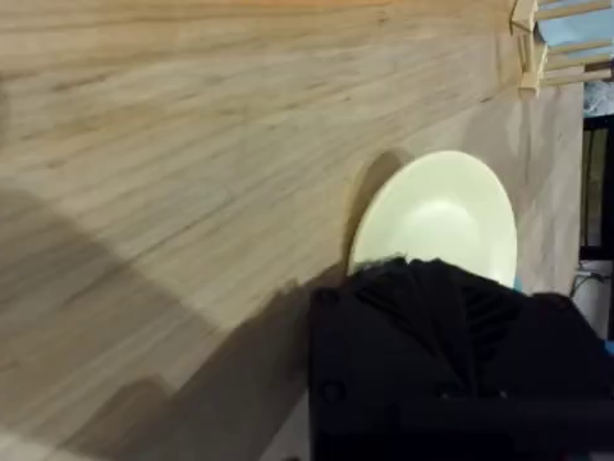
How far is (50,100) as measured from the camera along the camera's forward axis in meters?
0.092

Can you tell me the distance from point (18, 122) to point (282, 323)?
100 mm

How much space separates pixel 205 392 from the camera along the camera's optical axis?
13.2 cm

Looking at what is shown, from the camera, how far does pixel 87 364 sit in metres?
0.102

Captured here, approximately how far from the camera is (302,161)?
0.164 metres

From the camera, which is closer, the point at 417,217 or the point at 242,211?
the point at 242,211

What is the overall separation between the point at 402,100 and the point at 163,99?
0.146 m

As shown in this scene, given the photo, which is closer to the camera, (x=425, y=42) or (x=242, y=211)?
(x=242, y=211)

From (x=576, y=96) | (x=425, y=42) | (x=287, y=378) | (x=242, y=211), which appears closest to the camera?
(x=242, y=211)

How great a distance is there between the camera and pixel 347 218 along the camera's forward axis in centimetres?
19.1

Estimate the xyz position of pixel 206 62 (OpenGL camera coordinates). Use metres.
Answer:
(-0.027, 0.045, -0.125)

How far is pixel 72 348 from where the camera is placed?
3.88 inches

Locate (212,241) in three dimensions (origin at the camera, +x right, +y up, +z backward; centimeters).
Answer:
(-2.7, -0.3, -13.1)

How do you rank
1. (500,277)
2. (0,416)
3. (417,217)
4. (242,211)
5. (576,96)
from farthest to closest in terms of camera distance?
(576,96) > (500,277) > (417,217) > (242,211) > (0,416)

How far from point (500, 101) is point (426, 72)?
16.9 centimetres

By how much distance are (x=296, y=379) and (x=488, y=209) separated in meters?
0.121

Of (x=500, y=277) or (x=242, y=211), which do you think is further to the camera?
(x=500, y=277)

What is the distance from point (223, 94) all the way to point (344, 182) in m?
0.072

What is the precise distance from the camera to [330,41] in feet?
0.577

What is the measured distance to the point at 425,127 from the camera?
0.258m

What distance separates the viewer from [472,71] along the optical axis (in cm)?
32.4

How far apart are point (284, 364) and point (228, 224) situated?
0.187 ft

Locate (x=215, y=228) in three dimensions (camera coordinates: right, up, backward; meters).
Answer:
(-0.026, 0.001, -0.131)
